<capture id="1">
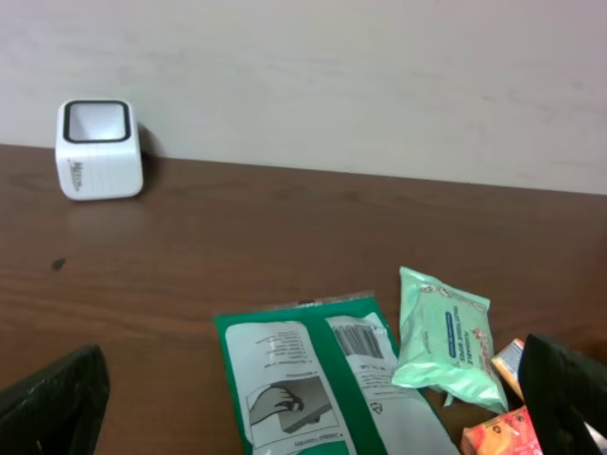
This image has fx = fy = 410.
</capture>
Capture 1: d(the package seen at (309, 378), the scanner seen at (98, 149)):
35.4 cm
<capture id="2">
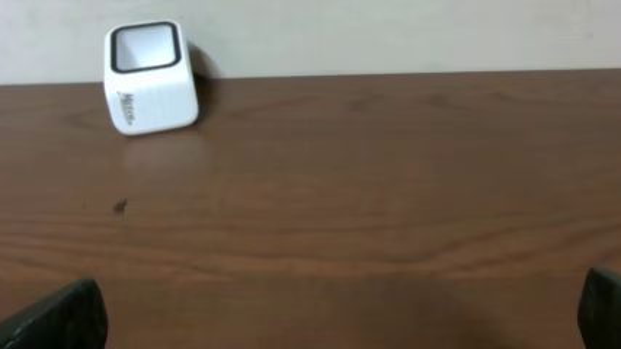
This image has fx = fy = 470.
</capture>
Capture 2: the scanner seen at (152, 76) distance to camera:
47.9 cm
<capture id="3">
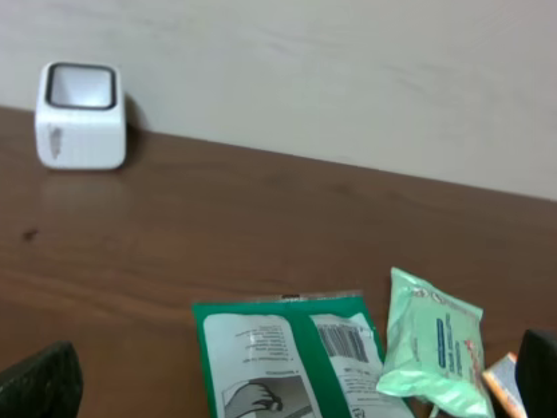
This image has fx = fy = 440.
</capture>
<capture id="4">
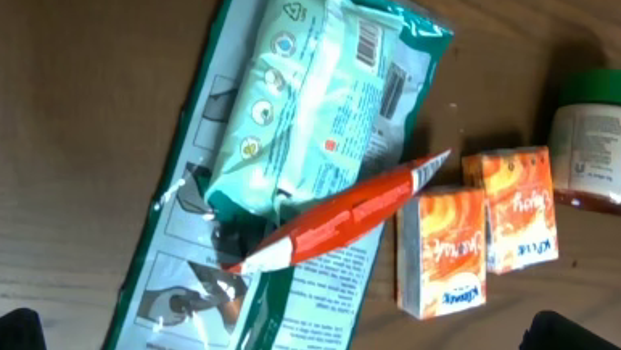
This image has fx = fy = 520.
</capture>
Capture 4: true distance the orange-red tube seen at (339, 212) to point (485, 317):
16.2 cm
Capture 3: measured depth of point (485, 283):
42.8 cm
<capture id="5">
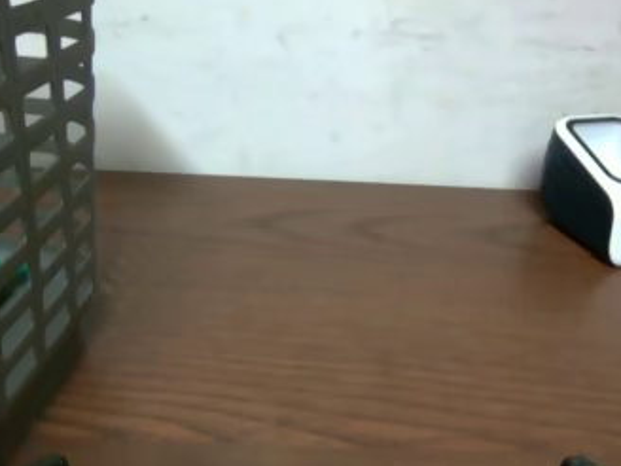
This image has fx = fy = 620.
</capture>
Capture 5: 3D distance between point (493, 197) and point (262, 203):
22.3 cm
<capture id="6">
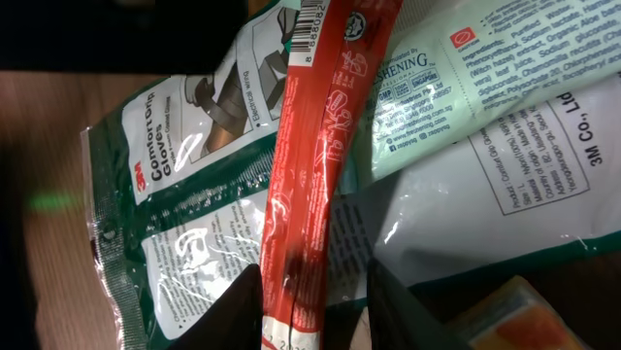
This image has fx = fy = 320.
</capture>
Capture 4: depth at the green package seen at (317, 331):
29.8 cm
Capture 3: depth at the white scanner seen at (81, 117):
46.1 cm
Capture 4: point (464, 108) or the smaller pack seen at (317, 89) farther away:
point (464, 108)
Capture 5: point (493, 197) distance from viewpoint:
59.8 cm
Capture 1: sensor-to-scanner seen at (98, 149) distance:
45.7 cm
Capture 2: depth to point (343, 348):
27.6 cm
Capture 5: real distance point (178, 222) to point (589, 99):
39.2 cm
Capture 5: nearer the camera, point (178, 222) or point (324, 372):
point (324, 372)
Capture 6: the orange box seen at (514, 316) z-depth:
7.8 cm
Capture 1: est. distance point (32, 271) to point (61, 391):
34.6 cm
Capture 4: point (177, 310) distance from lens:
26.3 cm
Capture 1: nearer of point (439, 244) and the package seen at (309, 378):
the package seen at (309, 378)
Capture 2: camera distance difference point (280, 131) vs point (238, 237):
12.9 cm
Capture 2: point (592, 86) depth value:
52.1 cm
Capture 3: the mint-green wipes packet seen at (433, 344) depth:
28.9 cm
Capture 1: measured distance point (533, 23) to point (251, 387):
56.3 cm
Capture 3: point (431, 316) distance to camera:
31.4 cm
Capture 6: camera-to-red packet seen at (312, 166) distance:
8.8 cm
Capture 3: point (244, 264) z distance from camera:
39.2 cm
